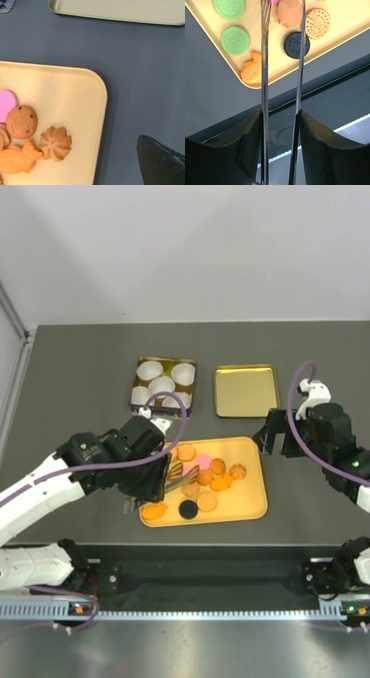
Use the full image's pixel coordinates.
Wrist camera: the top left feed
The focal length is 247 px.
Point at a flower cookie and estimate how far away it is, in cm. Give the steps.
Pixel: (56, 143)
Edges: (40, 141), (71, 145)
Size in the image = √((71 − 40)² + (145 − 141)²) = 31 px
Real size ≈ 3.9 cm
Depth = focal length × real size ÷ size in the image = 247 × 3.9 ÷ 31 = 31.1 cm
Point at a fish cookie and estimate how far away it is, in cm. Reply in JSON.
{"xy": [16, 158], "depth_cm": 30.8}
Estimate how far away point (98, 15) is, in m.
0.30
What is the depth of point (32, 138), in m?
0.32
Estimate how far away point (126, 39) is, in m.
0.29
